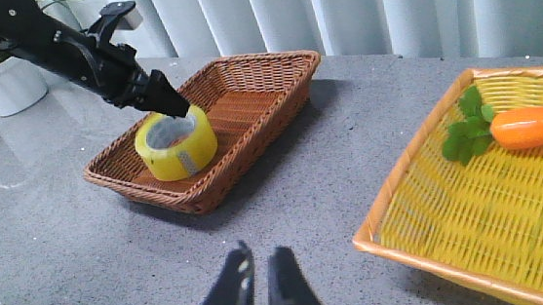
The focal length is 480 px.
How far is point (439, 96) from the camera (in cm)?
64.0
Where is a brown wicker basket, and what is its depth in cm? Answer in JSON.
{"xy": [251, 95], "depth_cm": 82.0}
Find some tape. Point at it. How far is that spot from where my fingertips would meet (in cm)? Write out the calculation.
Where the fingertips would meet: at (256, 282), depth ≈ 11.7 cm
Tape: at (176, 147), depth ≈ 64.1 cm
Ahead = object depth - fingertip depth = 64.1 - 11.7 = 52.4 cm
Right of the fingertips ≈ -10.4 cm
Down from the fingertips ≈ -3.8 cm
Total distance = √(ahead² + right² + down²) = √(52.4² + (-10.4)² + (-3.8)²) = 53.6 cm
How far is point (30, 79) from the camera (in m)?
1.22
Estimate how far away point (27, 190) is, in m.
0.85
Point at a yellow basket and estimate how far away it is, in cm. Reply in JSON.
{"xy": [478, 225], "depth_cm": 44.2}
